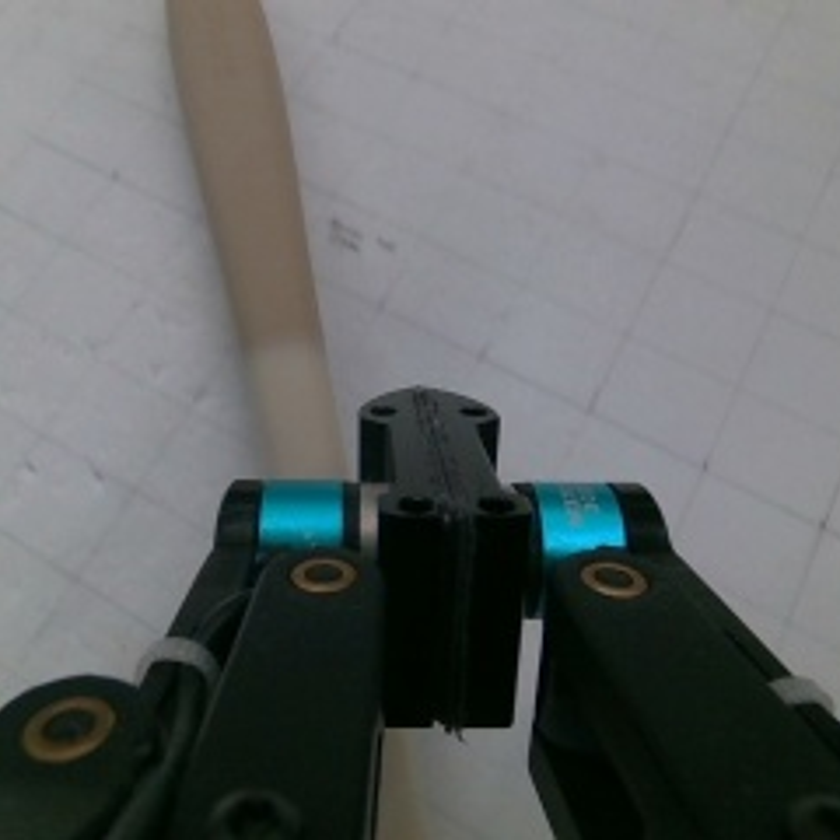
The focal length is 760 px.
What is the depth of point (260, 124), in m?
0.17
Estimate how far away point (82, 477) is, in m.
0.15
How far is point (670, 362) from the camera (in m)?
0.16
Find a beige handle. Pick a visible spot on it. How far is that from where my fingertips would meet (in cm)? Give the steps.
Where the fingertips would meet: pixel (411, 470), depth ≈ 11.4 cm
Beige handle: pixel (267, 194), depth ≈ 16.7 cm
Ahead = object depth − fingertip depth = 16.7 − 11.4 = 5.3 cm
Right of the fingertips ≈ -2.7 cm
Down from the fingertips ≈ -5.7 cm
Distance = √(ahead² + right² + down²) = √(5.3² + (-2.7)² + (-5.7)²) = 8.2 cm
